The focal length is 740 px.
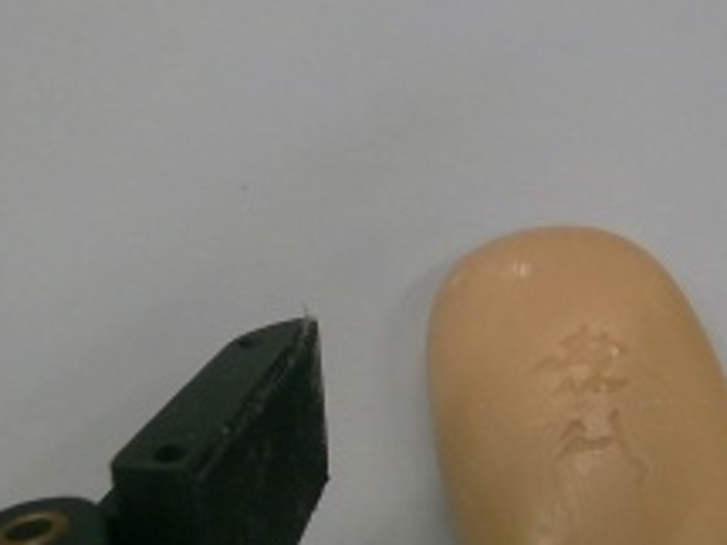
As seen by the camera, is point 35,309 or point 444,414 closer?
point 444,414

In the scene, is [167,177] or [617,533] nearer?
[617,533]

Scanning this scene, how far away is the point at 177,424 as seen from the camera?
7.6cm

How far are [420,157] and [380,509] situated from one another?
0.299ft

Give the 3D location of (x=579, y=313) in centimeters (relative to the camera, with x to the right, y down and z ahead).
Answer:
(4.2, 0.8, 13.8)

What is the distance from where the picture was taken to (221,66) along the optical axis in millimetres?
218

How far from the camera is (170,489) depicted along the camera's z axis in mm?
68

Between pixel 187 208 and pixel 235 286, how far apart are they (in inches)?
1.05

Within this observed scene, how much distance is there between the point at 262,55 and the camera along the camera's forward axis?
0.718 ft

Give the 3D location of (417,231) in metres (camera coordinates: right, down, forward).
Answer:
(0.014, -0.010, 0.181)

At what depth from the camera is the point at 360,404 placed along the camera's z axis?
0.520 ft

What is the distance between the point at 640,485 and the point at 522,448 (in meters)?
0.022

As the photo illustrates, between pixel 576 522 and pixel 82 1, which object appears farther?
pixel 82 1

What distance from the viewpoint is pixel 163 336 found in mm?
174

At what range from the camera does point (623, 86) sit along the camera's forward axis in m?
0.199

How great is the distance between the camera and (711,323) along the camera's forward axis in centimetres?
15.8

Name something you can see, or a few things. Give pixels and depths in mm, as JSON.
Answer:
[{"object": "soap", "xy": [600, 455], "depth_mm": 122}]

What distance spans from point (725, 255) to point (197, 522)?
0.144m
